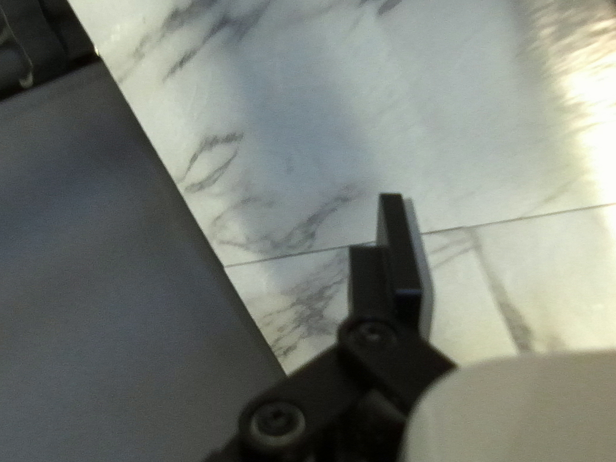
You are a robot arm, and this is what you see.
Depth comparison between the surface at (x=453, y=442) and the surface at (x=61, y=136): which is farther? Answer in JSON.
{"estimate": "surface at (x=61, y=136)"}
Depth comparison between the surface at (x=43, y=400) and the surface at (x=527, y=87): which is farther? Answer in JSON.
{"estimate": "surface at (x=43, y=400)"}
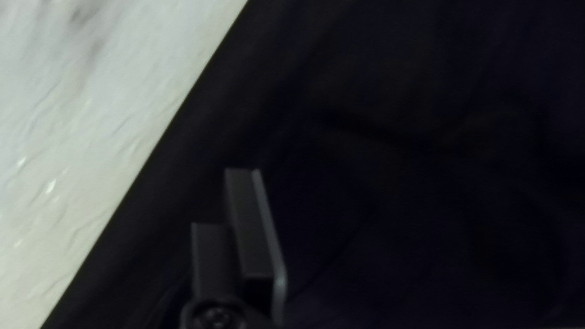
Depth comparison between the surface at (x=308, y=313) and the surface at (x=9, y=218): which is farther? Answer in JSON.
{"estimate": "surface at (x=308, y=313)"}
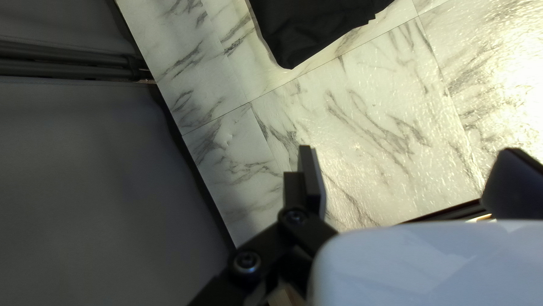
Depth comparison between the surface at (x=342, y=231) and the surface at (x=484, y=107): which is farther? Answer in JSON.
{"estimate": "surface at (x=342, y=231)"}
